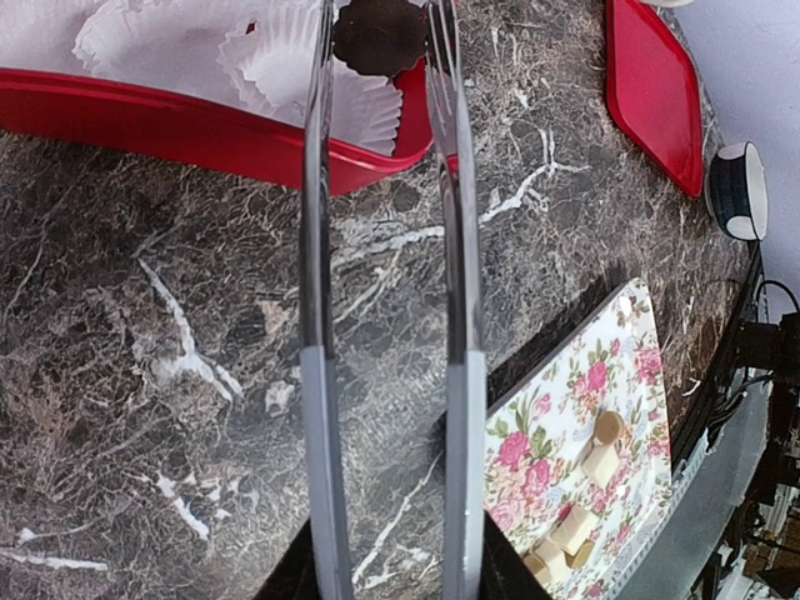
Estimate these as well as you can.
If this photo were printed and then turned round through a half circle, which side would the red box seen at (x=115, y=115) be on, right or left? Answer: right
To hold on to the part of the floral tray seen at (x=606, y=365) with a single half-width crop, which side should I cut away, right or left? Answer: left
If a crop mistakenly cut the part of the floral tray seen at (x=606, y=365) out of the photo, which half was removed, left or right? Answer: right
